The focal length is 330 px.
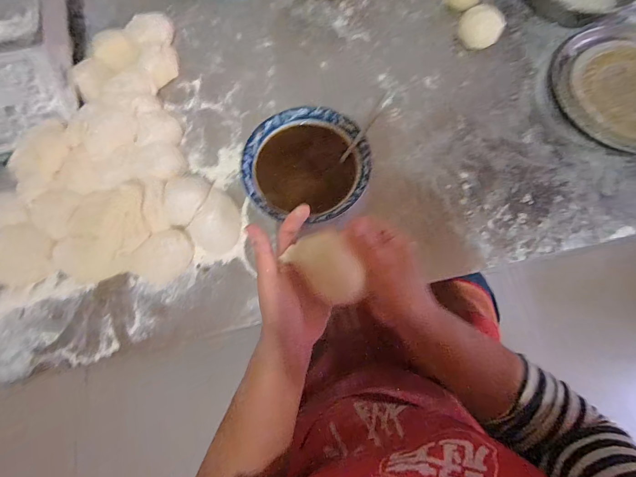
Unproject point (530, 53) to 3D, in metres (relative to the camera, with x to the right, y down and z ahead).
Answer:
(0.357, -0.312, 0.553)

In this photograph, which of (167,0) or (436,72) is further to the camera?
(167,0)

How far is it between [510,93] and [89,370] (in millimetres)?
751

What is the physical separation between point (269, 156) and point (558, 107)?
1.485 ft

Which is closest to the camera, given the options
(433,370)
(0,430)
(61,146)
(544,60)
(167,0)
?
(433,370)

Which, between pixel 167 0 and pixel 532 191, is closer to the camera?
pixel 532 191

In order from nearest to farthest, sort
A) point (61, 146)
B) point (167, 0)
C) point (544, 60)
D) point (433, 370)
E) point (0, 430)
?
1. point (433, 370)
2. point (0, 430)
3. point (61, 146)
4. point (544, 60)
5. point (167, 0)

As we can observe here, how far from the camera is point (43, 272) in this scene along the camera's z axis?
46.3cm

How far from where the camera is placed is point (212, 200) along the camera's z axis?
458mm

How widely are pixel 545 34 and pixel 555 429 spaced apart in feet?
2.007

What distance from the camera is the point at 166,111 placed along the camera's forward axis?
52.8 centimetres

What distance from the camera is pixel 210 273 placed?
0.466 meters

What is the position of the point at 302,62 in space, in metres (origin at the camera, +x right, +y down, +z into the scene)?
(-0.027, -0.297, 0.554)

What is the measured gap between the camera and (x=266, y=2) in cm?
59.0

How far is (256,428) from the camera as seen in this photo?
308 millimetres

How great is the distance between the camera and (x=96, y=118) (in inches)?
19.71

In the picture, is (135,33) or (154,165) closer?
(154,165)

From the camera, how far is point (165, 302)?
17.91 inches

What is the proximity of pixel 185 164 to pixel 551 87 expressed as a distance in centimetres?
59.3

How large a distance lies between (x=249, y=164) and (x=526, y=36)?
1.713 feet

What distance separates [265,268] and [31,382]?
38.3 cm

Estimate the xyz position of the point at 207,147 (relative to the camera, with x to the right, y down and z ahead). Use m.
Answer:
(-0.175, -0.144, 0.521)

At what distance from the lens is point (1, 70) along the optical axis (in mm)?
479
